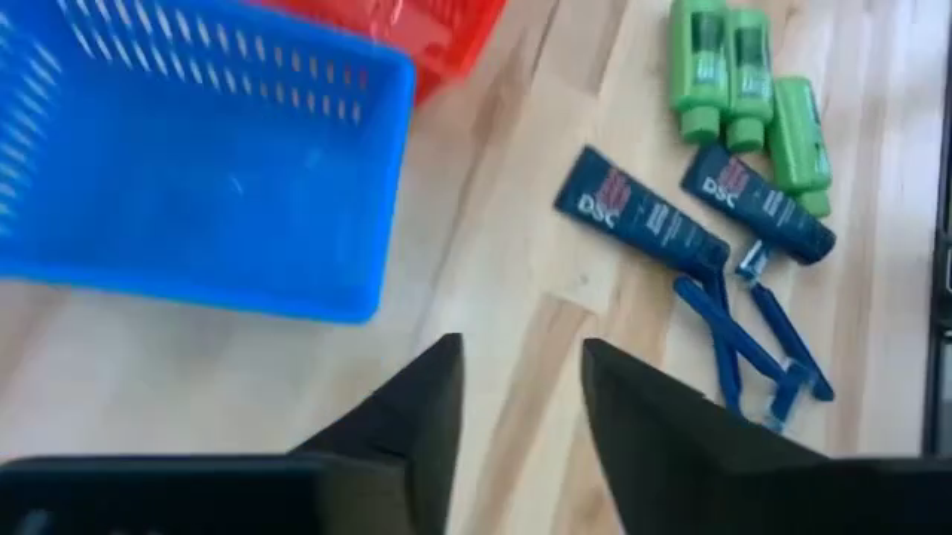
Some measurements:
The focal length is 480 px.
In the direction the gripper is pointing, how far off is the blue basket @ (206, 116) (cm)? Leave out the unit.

13.6

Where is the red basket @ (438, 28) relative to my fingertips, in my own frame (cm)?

left: 3.4 / up: 9.2 / forward: 19.9

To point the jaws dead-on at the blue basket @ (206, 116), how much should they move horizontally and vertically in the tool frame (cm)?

left: 13.8 / up: 4.8

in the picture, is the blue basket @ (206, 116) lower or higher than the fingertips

higher

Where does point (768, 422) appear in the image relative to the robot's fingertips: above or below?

below

